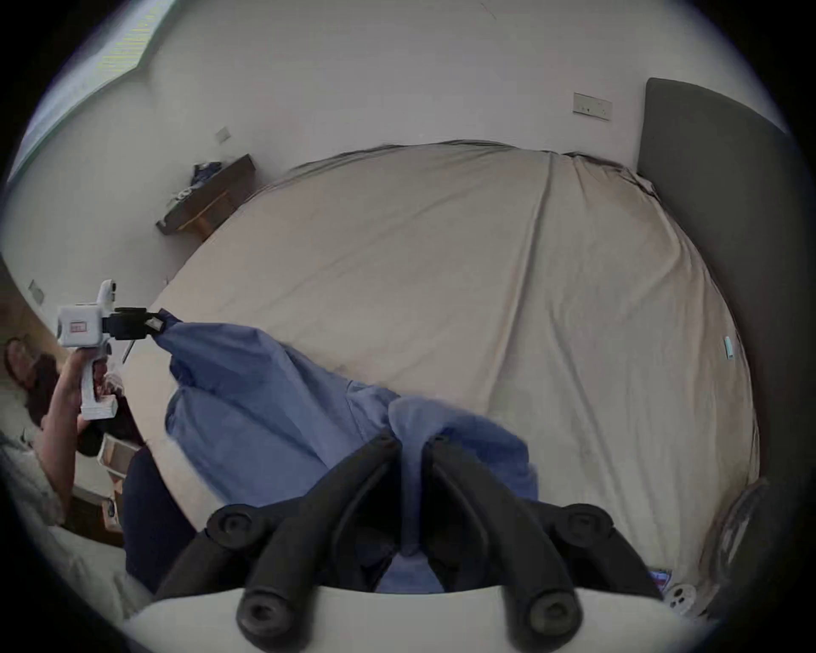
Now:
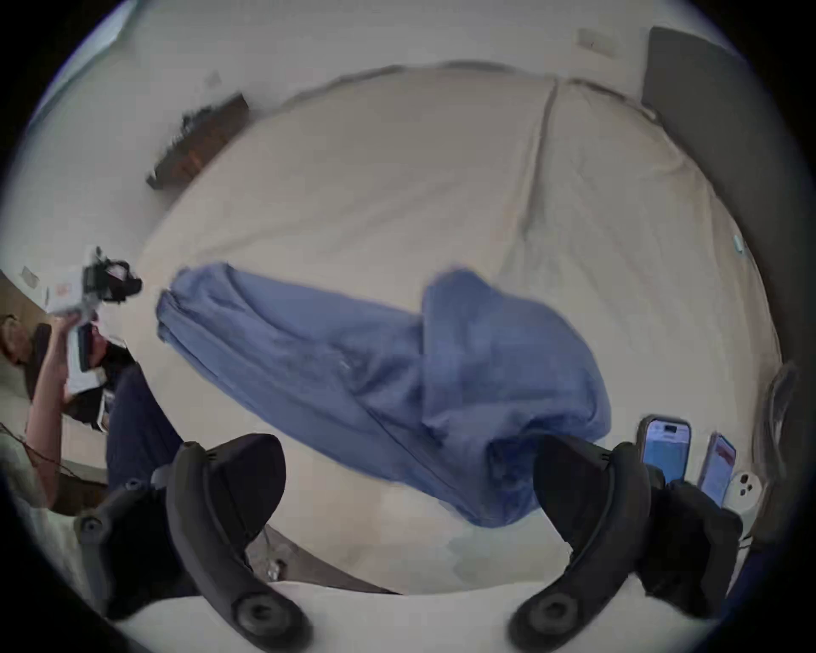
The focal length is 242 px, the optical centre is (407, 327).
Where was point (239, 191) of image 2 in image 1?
[229, 280]
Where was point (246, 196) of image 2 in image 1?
[234, 292]
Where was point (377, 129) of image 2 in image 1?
[359, 234]
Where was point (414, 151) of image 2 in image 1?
[389, 281]
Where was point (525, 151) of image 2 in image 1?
[503, 285]
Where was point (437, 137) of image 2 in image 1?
[414, 258]
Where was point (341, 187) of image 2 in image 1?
[316, 322]
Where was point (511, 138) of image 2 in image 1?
[492, 262]
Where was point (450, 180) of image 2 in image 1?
[417, 336]
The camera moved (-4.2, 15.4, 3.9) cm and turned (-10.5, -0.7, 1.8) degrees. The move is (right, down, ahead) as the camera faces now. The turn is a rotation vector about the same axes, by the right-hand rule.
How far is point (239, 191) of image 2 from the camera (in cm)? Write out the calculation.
Match in image 1: (229, 280)
Lens distortion: too large to triangulate
Depth by eye ~ 48.3 cm
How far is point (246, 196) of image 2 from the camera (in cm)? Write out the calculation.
Match in image 1: (234, 292)
Lens distortion: too large to triangulate
Depth by eye ~ 44.7 cm
